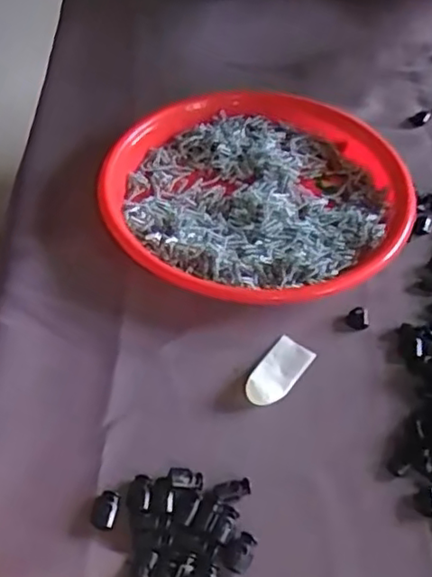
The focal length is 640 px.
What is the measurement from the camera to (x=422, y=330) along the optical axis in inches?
17.60

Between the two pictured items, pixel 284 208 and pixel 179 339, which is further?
pixel 284 208

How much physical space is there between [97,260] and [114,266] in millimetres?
15

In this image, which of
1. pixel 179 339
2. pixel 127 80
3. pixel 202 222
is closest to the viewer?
pixel 179 339

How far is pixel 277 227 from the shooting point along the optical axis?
1.602ft

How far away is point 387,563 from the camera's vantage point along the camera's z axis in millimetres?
351

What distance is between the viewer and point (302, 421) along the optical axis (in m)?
0.403

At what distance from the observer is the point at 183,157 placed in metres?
0.557

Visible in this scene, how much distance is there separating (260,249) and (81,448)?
19.1cm

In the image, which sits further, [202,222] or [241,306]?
[202,222]

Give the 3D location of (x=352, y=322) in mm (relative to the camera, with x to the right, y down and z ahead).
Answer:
(94, 24, 452)

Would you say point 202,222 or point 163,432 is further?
point 202,222

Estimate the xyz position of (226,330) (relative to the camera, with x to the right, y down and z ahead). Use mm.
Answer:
(7, 29, 443)

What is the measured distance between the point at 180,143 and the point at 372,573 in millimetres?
370

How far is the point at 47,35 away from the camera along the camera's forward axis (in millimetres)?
2405

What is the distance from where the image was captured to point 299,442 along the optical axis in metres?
0.393

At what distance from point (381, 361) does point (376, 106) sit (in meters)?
0.284

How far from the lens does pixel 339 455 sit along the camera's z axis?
0.391 m

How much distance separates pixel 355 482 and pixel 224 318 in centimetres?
13.8

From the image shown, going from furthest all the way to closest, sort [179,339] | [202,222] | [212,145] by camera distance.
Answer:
[212,145] → [202,222] → [179,339]

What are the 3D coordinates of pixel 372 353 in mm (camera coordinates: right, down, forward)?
(105, 44, 438)

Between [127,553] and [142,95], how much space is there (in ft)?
1.641

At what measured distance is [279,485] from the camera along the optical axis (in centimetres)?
37.3
